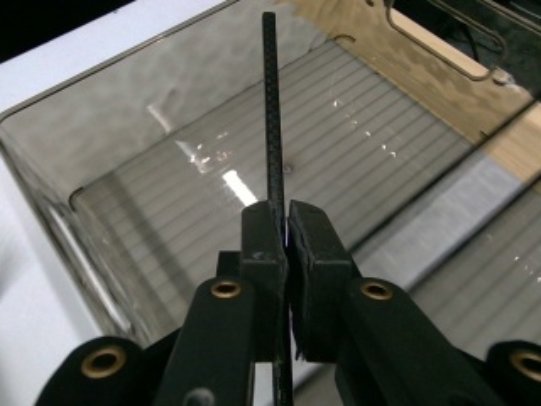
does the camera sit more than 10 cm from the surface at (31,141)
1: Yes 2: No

1

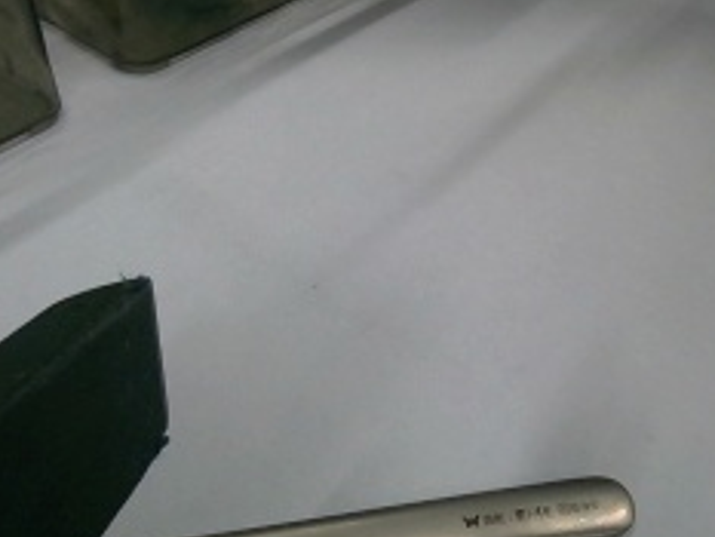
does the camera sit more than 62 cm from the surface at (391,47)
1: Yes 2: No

2

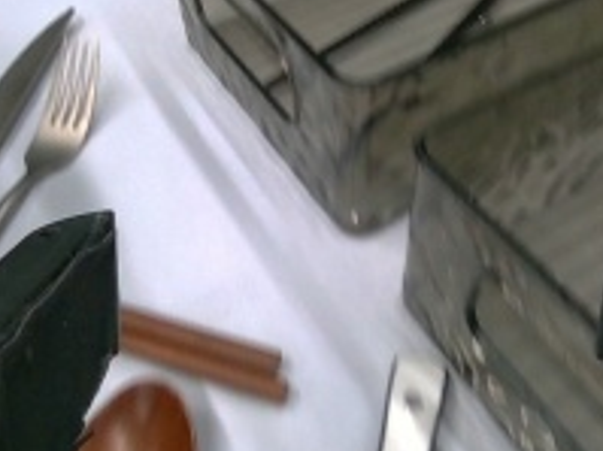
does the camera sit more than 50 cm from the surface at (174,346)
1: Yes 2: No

2

